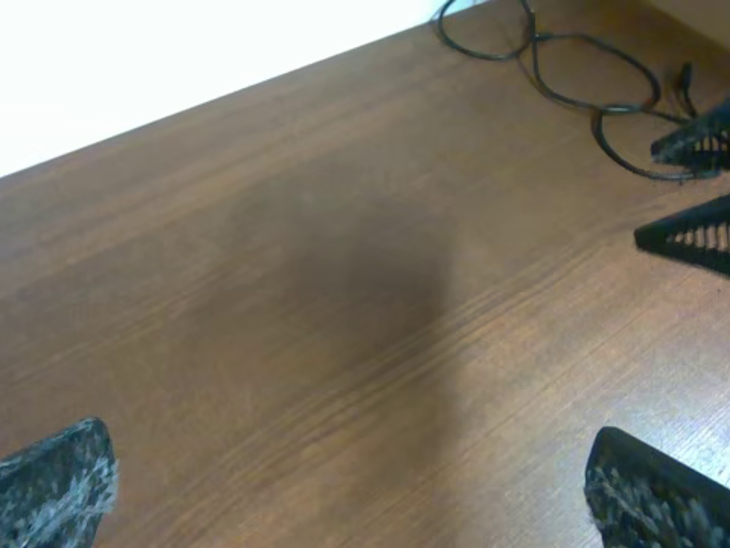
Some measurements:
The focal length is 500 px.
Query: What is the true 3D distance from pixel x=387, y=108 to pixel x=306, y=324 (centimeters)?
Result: About 31.6 centimeters
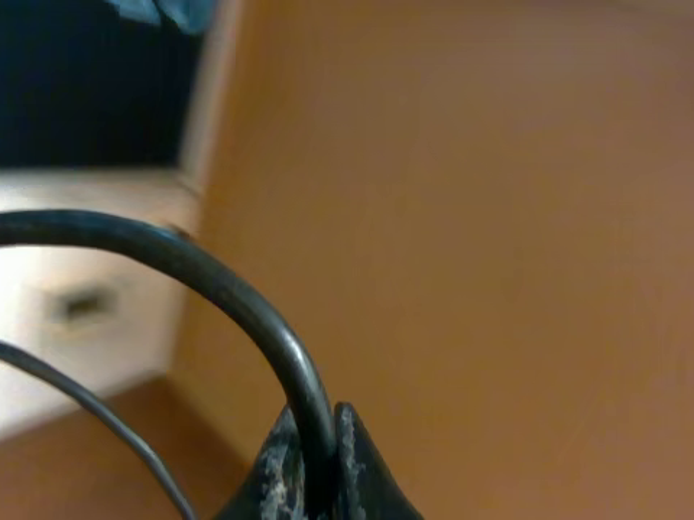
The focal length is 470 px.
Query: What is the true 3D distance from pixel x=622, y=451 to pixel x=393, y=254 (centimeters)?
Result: About 30.4 centimeters
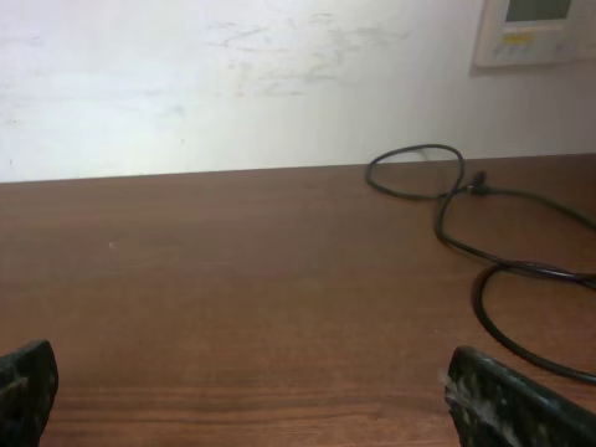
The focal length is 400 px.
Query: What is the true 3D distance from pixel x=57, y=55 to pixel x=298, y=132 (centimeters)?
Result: About 34.8 centimeters
